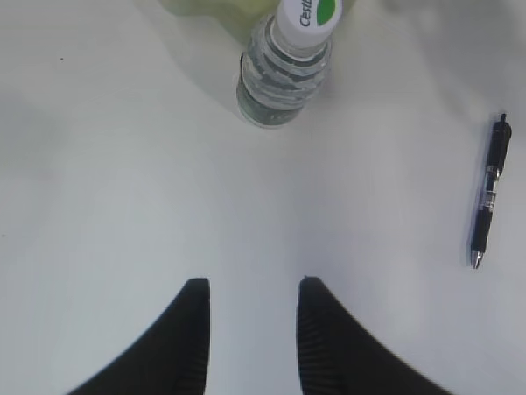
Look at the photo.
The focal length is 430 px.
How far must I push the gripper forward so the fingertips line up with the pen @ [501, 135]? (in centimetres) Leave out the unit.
30.1
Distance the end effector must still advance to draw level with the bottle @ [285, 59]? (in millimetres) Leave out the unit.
170
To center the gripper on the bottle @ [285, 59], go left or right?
right
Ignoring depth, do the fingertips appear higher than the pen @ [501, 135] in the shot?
no
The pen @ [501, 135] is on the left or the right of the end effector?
right
